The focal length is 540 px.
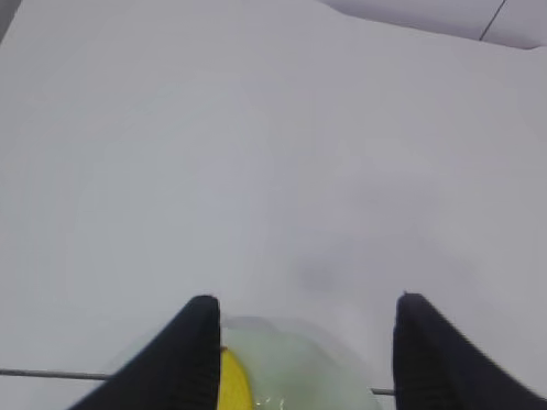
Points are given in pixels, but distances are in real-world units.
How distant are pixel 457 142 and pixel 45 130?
0.512m

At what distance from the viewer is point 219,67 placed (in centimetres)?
71.7

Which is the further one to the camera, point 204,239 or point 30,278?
point 204,239

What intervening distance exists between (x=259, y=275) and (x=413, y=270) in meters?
0.172

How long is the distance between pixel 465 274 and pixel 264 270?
229 millimetres

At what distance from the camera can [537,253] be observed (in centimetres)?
63.9

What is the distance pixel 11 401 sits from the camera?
1.457 ft

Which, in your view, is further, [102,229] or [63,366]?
[102,229]

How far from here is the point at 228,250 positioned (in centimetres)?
56.0

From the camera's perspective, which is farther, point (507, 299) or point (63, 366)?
point (507, 299)

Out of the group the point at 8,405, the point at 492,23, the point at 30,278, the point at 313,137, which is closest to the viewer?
the point at 8,405

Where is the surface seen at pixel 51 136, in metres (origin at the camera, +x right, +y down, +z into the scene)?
(-0.240, -0.074, 0.599)

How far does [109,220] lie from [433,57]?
0.552 metres

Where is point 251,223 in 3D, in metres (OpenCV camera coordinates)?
(-0.024, 0.020, 0.584)

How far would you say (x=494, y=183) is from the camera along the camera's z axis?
2.280 feet

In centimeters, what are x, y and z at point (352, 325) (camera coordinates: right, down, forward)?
(7.9, 12.0, 53.8)

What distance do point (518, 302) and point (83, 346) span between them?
449mm

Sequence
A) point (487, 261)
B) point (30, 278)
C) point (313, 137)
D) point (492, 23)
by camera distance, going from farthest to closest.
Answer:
point (492, 23) > point (313, 137) > point (487, 261) > point (30, 278)

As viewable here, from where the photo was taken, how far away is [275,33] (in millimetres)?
783

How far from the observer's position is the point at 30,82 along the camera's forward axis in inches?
25.09

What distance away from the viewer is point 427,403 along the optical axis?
3.75 inches

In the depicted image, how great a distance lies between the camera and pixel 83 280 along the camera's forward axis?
1.679 ft

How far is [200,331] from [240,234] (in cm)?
47.3
